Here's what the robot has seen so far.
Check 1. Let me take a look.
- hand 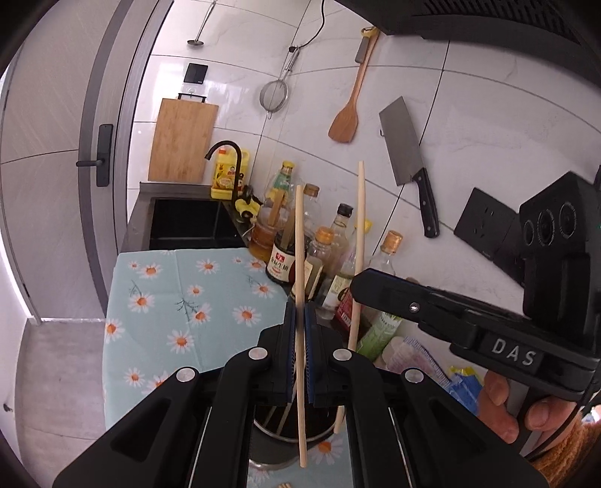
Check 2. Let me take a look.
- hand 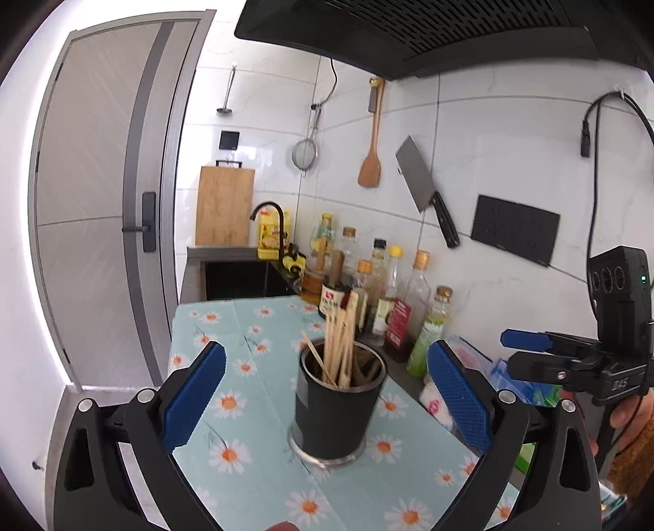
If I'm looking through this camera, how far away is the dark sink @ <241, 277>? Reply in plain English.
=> The camera's distance to the dark sink @ <241, 277> comes out to 43.8 inches.
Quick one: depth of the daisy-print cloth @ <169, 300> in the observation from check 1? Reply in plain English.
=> The range from the camera to the daisy-print cloth @ <169, 300> in the observation from check 1 is 16.7 inches.
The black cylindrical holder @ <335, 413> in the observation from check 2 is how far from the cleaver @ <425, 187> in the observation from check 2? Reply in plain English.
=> Measured in 3D, the distance from the cleaver @ <425, 187> in the observation from check 2 to the black cylindrical holder @ <335, 413> in the observation from check 2 is 18.8 inches.
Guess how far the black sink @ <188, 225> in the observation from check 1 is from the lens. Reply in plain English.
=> The black sink @ <188, 225> in the observation from check 1 sits 37.1 inches from the camera.
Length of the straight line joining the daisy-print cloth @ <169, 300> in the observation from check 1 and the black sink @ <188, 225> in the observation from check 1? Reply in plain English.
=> The actual distance between the daisy-print cloth @ <169, 300> in the observation from check 1 and the black sink @ <188, 225> in the observation from check 1 is close to 24.0 inches.
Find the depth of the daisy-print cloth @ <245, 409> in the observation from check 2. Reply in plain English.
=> The range from the camera to the daisy-print cloth @ <245, 409> in the observation from check 2 is 14.2 inches.
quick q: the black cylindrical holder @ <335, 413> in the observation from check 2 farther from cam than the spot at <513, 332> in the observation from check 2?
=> Yes
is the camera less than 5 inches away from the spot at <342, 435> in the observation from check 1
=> No
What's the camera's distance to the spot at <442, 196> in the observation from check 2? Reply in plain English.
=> The depth of the spot at <442, 196> in the observation from check 2 is 19.1 inches.
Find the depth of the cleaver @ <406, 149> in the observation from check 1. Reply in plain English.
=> The image puts the cleaver @ <406, 149> in the observation from check 1 at a depth of 15.1 inches.
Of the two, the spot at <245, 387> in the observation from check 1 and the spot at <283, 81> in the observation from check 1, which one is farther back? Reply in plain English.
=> Comparing how far the spot at <245, 387> in the observation from check 1 and the spot at <283, 81> in the observation from check 1 are from the camera, the farther is the spot at <283, 81> in the observation from check 1.
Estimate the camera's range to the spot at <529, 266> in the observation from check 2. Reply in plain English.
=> The estimated depth of the spot at <529, 266> in the observation from check 2 from the camera is 12.8 inches.
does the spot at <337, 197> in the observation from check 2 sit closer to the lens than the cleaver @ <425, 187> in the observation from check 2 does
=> No
